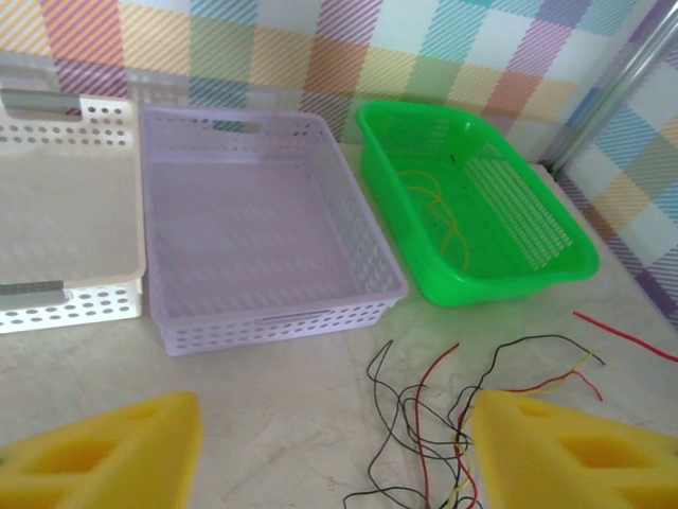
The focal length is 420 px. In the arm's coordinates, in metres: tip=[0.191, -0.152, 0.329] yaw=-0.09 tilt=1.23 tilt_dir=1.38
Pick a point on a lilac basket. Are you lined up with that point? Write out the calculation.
Lilac basket: at (277, 319)
Where the gripper would land if lowered straight down: below the image
Offset right in the image ≈ 0.014 m
Offset up in the image ≈ 0.190 m
Image right, in the arm's axes = (cos(yaw), sin(yaw)) = (cos(-0.09), sin(-0.09)) = (0.996, -0.090)
Image up, in the arm's axes = (-sin(yaw), cos(yaw)) = (0.090, 0.996)
Move = offset right × image right + offset up × image up = 0.014 × (0.996, -0.090) + 0.190 × (0.090, 0.996) = (0.031, 0.188) m
Goal = tip + move = (0.191, -0.152) + (0.031, 0.188) = (0.222, 0.036) m
Length of the move = √(0.031² + 0.188²) = 0.191 m
Lined up (within 0.02 m)? 0.191 ≥ 0.02, so no
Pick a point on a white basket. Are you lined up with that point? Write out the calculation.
White basket: at (73, 302)
Where the gripper would land if lowered straight down: below the image
Offset right in the image ≈ -0.169 m
Offset up in the image ≈ 0.189 m
Image right, in the arm's axes = (cos(yaw), sin(yaw)) = (cos(-0.09), sin(-0.09)) = (0.996, -0.090)
Image up, in the arm's axes = (-sin(yaw), cos(yaw)) = (0.090, 0.996)
Move = offset right × image right + offset up × image up = -0.169 × (0.996, -0.090) + 0.189 × (0.090, 0.996) = (-0.151, 0.203) m
Goal = tip + move = (0.191, -0.152) + (-0.151, 0.203) = (0.040, 0.051) m
Length of the move = √((-0.151)² + 0.203²) = 0.253 m
Lined up (within 0.02 m)? 0.253 ≥ 0.02, so no
